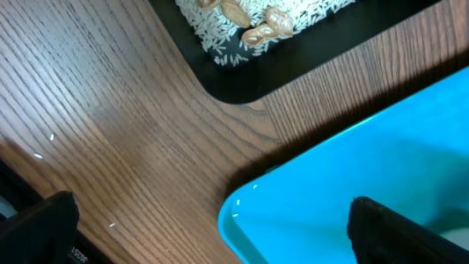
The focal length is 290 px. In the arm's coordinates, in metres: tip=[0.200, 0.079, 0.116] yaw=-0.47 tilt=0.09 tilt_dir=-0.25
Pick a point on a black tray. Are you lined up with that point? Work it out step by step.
Black tray: at (301, 44)
Spot straight below the gripper: (197, 81)
Gap right in the picture ≈ 0.067 m
Gap up in the picture ≈ 0.029 m
Picture right, in the arm's axes = (cos(yaw), sin(yaw)) = (cos(-0.47), sin(-0.47)) = (0.892, -0.453)
Picture up, in the arm's axes = (-sin(yaw), cos(yaw)) = (0.453, 0.892)
Move = gap right × picture right + gap up × picture up = 0.067 × (0.892, -0.453) + 0.029 × (0.453, 0.892) = (0.073, -0.004) m
Target = tip + move = (0.200, 0.079) + (0.073, -0.004) = (0.273, 0.075) m
Distance to move = √(0.073² + (-0.004)²) = 0.073 m
Lined up (within 0.02 m)? 0.073 ≥ 0.02, so no
